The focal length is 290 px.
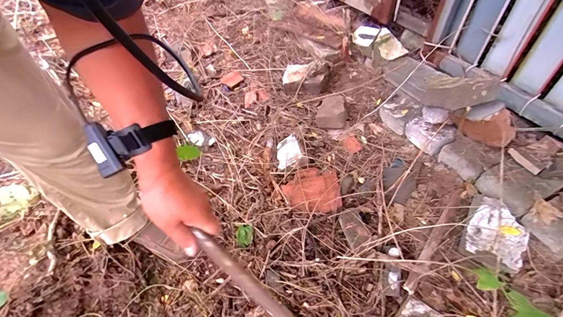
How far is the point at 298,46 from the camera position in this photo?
1311 millimetres

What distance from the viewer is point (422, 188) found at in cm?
80.4

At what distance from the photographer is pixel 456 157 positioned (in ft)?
2.431

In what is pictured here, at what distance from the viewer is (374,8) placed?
116.1cm

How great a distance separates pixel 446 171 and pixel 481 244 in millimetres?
219

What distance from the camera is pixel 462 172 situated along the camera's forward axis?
0.744 metres

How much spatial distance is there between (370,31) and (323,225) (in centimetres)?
80.3

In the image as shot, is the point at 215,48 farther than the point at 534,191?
Yes

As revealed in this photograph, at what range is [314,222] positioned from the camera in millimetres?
833

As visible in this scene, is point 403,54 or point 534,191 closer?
point 534,191

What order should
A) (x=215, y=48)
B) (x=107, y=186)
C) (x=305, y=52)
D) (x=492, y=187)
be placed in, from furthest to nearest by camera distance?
(x=215, y=48) → (x=305, y=52) → (x=492, y=187) → (x=107, y=186)

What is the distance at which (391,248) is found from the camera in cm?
69.5

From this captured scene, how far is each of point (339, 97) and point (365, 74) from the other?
0.695ft

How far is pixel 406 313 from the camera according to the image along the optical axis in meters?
0.631

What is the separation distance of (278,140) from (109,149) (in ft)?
2.266

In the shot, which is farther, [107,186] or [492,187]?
[492,187]

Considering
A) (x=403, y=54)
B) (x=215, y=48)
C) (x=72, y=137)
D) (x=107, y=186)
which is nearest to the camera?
(x=72, y=137)

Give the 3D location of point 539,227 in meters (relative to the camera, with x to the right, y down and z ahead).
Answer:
(0.552, 0.149, 0.612)

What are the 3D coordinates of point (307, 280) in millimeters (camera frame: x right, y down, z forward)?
(66, 306, 717)

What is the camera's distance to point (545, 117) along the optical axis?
74.0 centimetres

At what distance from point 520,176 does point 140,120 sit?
2.674 ft

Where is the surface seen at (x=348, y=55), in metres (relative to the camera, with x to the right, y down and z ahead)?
(0.275, -0.418, 1.165)

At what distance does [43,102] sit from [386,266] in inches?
29.47
